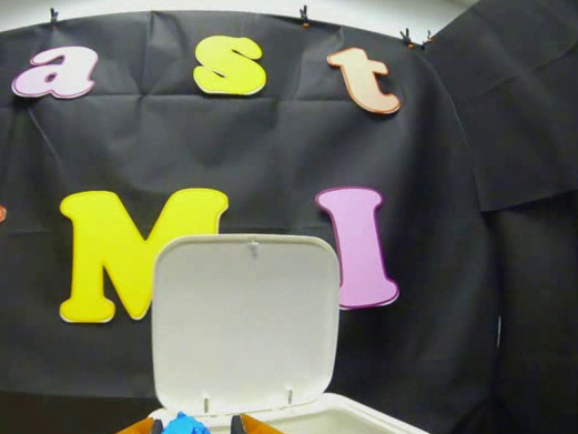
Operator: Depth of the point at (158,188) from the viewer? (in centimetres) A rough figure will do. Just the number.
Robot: 66
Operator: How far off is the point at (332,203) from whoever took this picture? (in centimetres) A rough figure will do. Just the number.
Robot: 76
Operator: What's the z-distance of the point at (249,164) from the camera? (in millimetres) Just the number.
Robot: 758
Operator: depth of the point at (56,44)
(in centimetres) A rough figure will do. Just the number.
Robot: 71
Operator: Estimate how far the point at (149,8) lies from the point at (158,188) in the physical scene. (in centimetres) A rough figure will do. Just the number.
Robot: 72
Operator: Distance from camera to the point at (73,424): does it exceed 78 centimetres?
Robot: no
